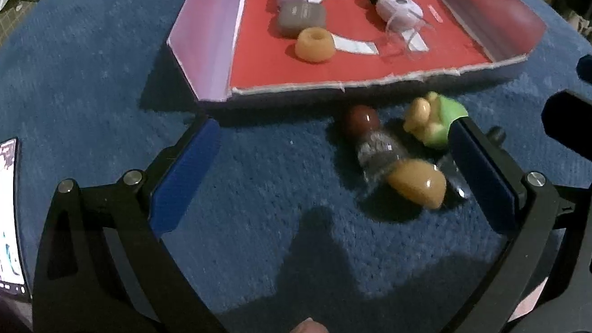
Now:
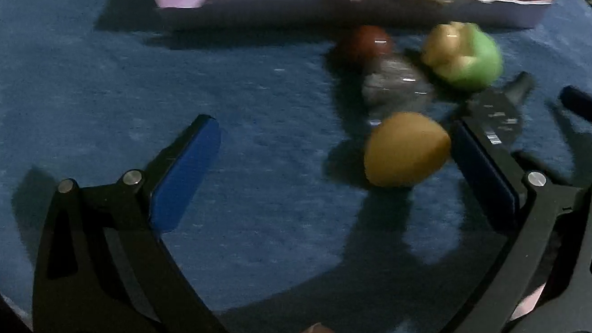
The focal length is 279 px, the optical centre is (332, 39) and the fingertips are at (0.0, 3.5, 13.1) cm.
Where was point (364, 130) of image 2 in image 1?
[358, 184]
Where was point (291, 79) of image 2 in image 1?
[301, 149]
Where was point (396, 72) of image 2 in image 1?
[381, 142]
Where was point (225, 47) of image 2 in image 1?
[248, 125]
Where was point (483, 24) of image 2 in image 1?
[464, 86]
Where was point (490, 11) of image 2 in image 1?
[465, 79]
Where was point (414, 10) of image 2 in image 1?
[396, 89]
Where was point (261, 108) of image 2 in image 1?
[278, 172]
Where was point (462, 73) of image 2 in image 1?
[433, 138]
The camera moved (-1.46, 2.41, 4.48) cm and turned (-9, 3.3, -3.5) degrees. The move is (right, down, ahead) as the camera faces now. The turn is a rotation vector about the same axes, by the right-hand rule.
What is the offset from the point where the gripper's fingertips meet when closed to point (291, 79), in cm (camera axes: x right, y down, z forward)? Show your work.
Same point in image 1: (301, 149)
Lens distortion: too large to triangulate
Estimated depth ≈ 14.1 cm
Right of the camera = (x - centre x) × depth / focal length = (291 - 332) × 14.1 / 279 = -2.1 cm
Down from the camera = (y - centre y) × depth / focal length = (79 - 39) × 14.1 / 279 = 2.0 cm
From the fingertips = (right, down, depth) - fingertips = (-2.1, 2.0, 14.1) - (0.0, 3.5, 13.1) = (-2.1, -1.5, 1.0) cm
Between the fingers? maybe
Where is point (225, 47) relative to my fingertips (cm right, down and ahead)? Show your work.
Same point in image 1: (248, 125)
Lens distortion: too large to triangulate
Estimated depth ≈ 14.7 cm
Right of the camera ≈ -5.9 cm
Down from the camera ≈ 0.4 cm
From the fingertips = (right, down, depth) - fingertips = (-5.9, 0.4, 14.7) - (0.0, 3.5, 13.1) = (-5.9, -3.1, 1.6) cm
Between the fingers? no
